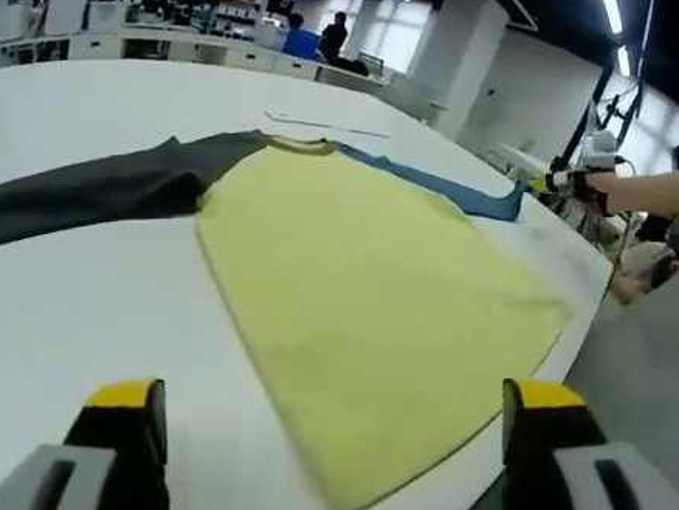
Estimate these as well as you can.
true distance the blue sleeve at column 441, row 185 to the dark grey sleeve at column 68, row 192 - 52.7 centimetres
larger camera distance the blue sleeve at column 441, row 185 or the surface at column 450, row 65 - the surface at column 450, row 65
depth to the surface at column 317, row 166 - 41.4 centimetres
